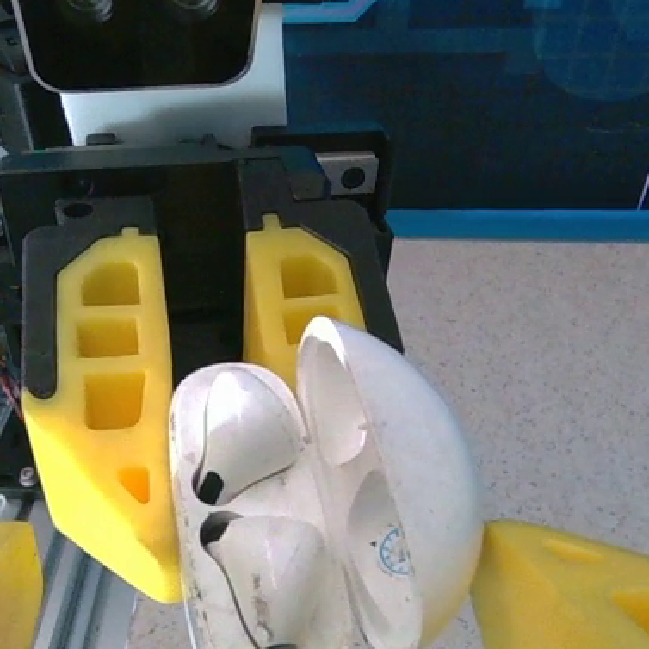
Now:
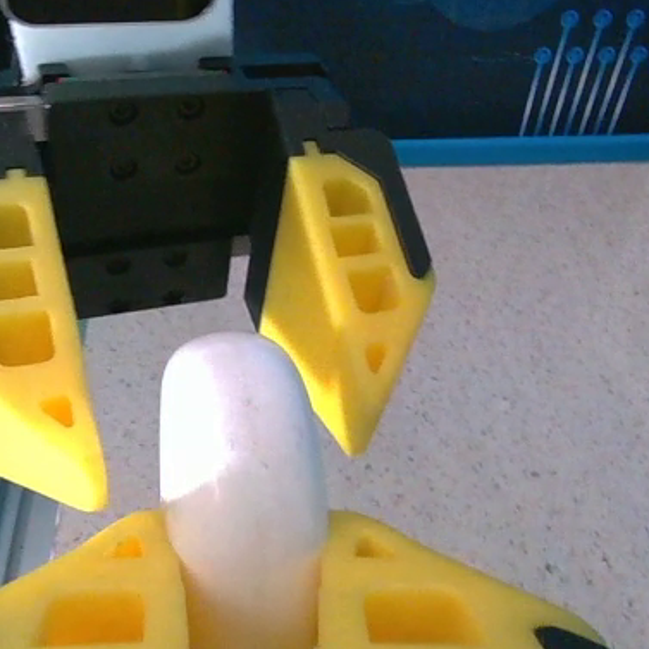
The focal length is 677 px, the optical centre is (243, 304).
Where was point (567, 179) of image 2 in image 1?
out of view
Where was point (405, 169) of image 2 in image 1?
[509, 243]
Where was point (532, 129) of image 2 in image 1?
out of view
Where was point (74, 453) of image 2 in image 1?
moved
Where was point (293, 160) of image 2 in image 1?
moved
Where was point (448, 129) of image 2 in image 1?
[558, 200]
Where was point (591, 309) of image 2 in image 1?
out of view
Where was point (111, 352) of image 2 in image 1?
hidden
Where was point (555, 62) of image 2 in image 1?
out of view
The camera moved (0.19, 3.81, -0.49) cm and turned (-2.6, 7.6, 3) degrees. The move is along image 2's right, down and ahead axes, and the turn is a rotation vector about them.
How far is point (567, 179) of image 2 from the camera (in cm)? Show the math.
Same point in image 1: out of view, so can't triangulate
Depth ≈ 70.9 cm
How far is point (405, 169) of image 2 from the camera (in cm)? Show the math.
Same point in image 1: (509, 243)
Lens distortion: small
Corrected for the turn = (509, 243) rotated by (2.6, -7.6, -3) degrees = (407, 204)
Parallax in y = 204 - 169 = 35 px
Pixels from centre = 204 - 304 = -100 px
Depth = (focal length × move down - pixels from centre × move ahead) / parallax = (677 × 3.81 - (-100) × (-0.49)) / 35 = (2579.37 - 49) / 35 = 2530.37 / 35 = 72.3 cm
